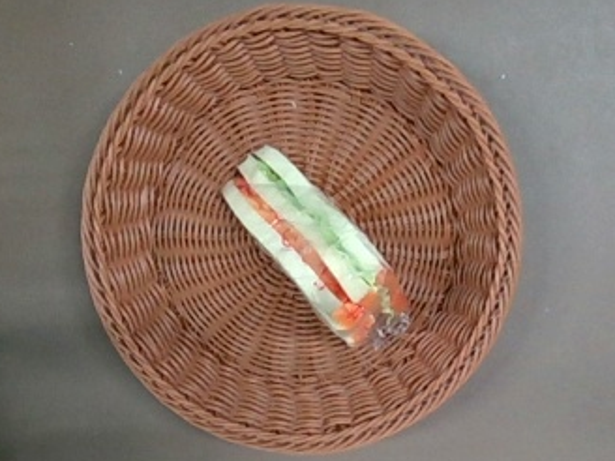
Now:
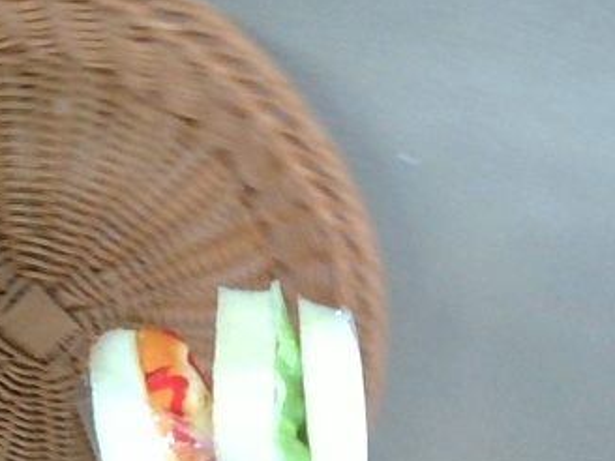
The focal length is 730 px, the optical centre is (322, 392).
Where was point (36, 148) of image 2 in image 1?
[283, 134]
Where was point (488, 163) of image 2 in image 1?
[557, 62]
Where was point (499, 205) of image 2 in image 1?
[573, 87]
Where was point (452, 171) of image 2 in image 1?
[535, 74]
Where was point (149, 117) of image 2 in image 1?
[343, 95]
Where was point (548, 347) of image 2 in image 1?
out of view
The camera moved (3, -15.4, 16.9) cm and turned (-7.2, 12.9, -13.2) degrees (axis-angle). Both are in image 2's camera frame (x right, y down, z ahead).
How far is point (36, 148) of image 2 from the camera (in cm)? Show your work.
Match in image 1: (283, 134)
Lens distortion: small
Without the rotation = (283, 134) rotated by (7.2, -12.9, 13.2) degrees = (185, -6)
Shift in y = -6 - 148 = -154 px
Pixels from centre = -6 - 392 = -398 px
Depth = (focal length * move down - pixels from centre * move ahead) / shift = (730 * (-15.4) - (-398) * 16.9) / (-154) = (-11242 - (-6726.2)) / (-154) = -4515.8 / (-154) = 29.3 cm
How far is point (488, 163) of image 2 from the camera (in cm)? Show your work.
Match in image 1: (557, 62)
Lens distortion: small
Without the rotation = (557, 62) rotated by (7.2, -12.9, 13.2) degrees = (474, 14)
Shift in y = 14 - 163 = -149 px
Pixels from centre = 14 - 392 = -378 px
Depth = (focal length * move down - pixels from centre * move ahead) / shift = (730 * (-15.4) - (-378) * 16.9) / (-149) = (-11242 - (-6388.2)) / (-149) = -4853.8 / (-149) = 32.6 cm
